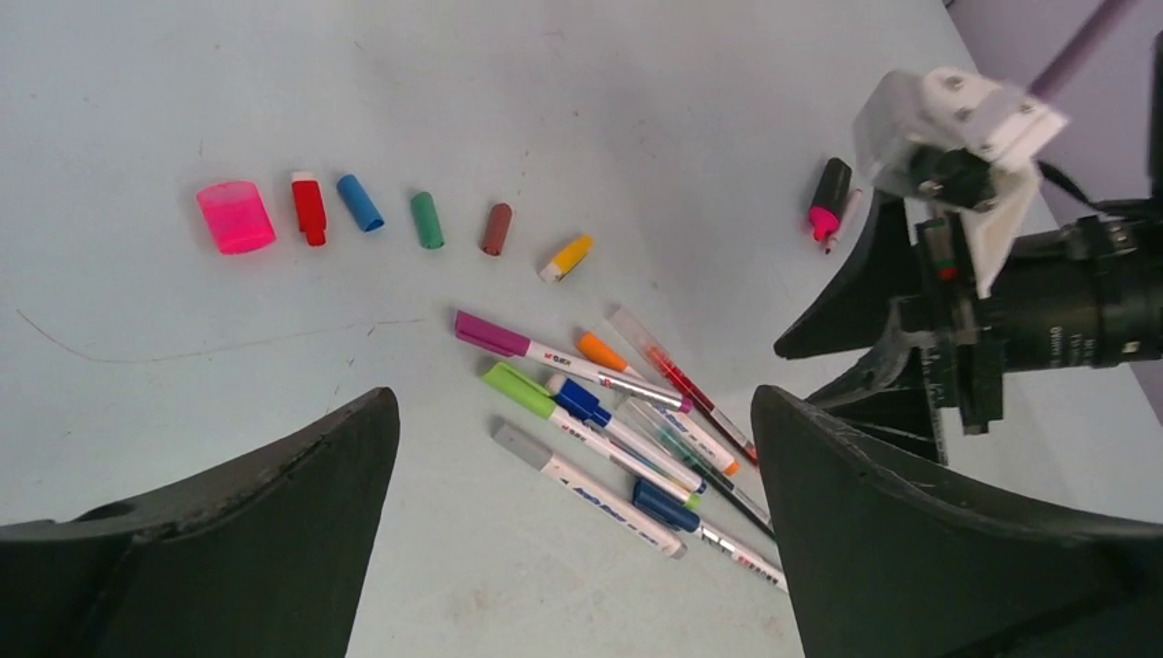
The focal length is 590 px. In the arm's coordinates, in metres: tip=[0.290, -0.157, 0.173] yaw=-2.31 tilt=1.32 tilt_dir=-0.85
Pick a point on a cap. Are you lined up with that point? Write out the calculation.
Cap: at (652, 501)
Going straight down, the gripper lands at: (445, 492)
Error right in the image ≈ 0.110 m
Error up in the image ≈ 0.001 m
Image right, in the arm's axes = (cos(yaw), sin(yaw)) = (cos(-2.31), sin(-2.31)) = (-0.674, -0.739)
Image up, in the arm's axes = (-sin(yaw), cos(yaw)) = (0.739, -0.674)
Move = error right × image right + error up × image up = 0.110 × (-0.674, -0.739) + 0.001 × (0.739, -0.674) = (-0.073, -0.082) m
Goal = tip + move = (0.290, -0.157) + (-0.073, -0.082) = (0.217, -0.239) m
Distance to move = √((-0.073)² + (-0.082)²) = 0.110 m
Lined up (within 0.02 m)? 0.110 ≥ 0.02, so no
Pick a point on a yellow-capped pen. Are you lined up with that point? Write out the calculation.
Yellow-capped pen: at (571, 254)
Going straight down, the gripper lands at: (445, 492)
Error right in the image ≈ 0.059 m
Error up in the image ≈ 0.140 m
Image right, in the arm's axes = (cos(yaw), sin(yaw)) = (cos(-2.31), sin(-2.31)) = (-0.674, -0.739)
Image up, in the arm's axes = (-sin(yaw), cos(yaw)) = (0.739, -0.674)
Move = error right × image right + error up × image up = 0.059 × (-0.674, -0.739) + 0.140 × (0.739, -0.674) = (0.064, -0.138) m
Goal = tip + move = (0.290, -0.157) + (0.064, -0.138) = (0.354, -0.295) m
Distance to move = √(0.064² + (-0.138)²) = 0.152 m
Lined up (within 0.02 m)? 0.152 ≥ 0.02, so no
